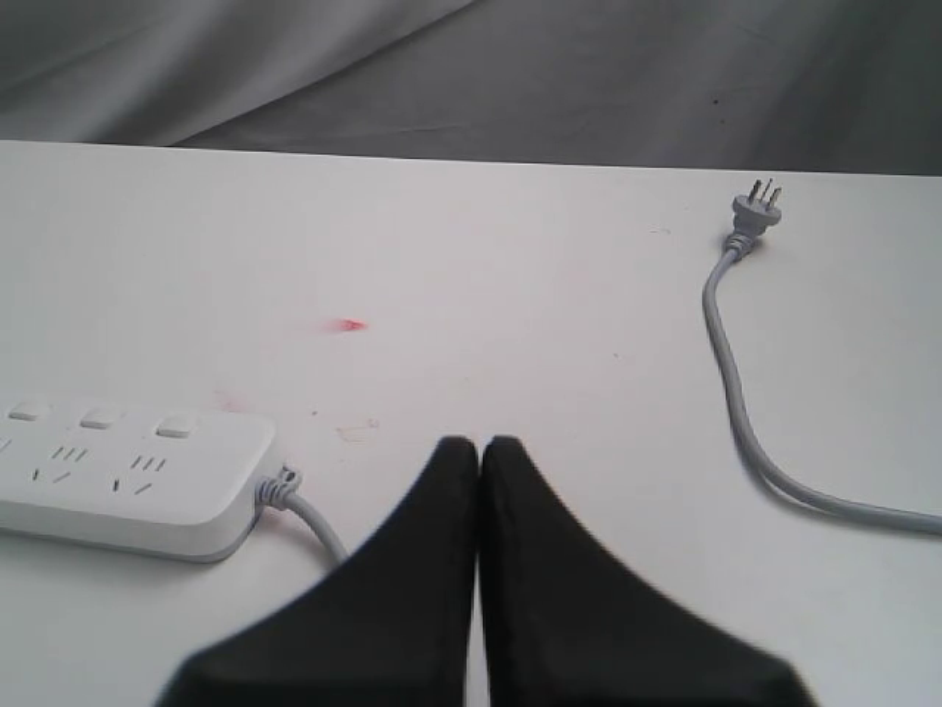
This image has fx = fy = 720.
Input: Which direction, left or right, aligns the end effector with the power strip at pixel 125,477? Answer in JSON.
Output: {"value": "left"}
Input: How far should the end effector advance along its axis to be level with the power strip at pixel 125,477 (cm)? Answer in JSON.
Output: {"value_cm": 18.1}
